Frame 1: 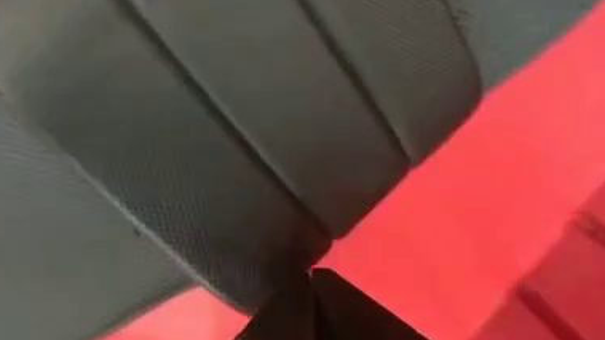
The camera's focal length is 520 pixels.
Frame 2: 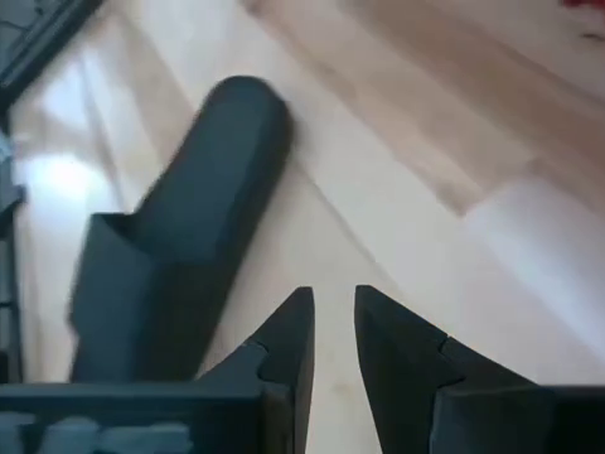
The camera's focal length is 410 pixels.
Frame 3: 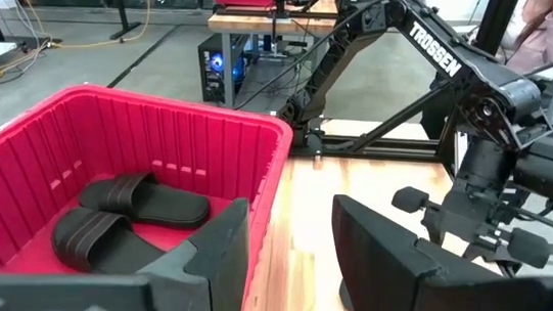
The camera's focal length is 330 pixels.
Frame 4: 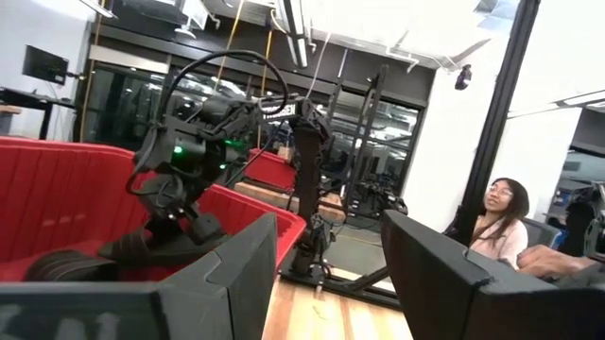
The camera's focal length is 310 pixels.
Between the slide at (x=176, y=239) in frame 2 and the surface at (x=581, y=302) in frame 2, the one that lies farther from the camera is the slide at (x=176, y=239) in frame 2.
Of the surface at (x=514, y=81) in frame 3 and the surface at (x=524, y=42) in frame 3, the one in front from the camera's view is the surface at (x=514, y=81) in frame 3.
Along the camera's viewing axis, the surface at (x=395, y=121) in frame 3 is 0.82 m out.
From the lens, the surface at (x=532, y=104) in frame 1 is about 0.17 m away.
